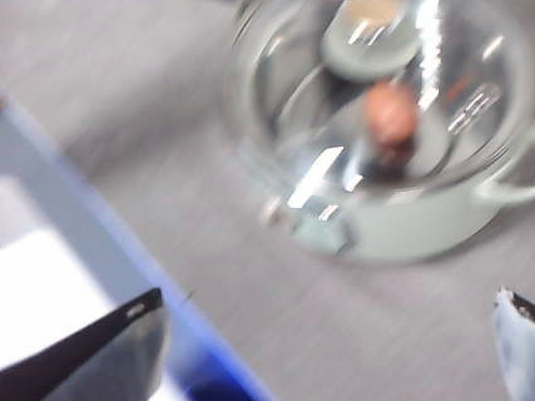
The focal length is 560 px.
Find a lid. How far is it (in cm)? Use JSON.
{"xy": [367, 70], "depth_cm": 39.7}
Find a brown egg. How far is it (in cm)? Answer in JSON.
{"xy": [390, 104], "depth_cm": 48.2}
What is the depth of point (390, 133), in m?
0.49
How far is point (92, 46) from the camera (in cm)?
67.1
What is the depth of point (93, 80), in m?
0.64
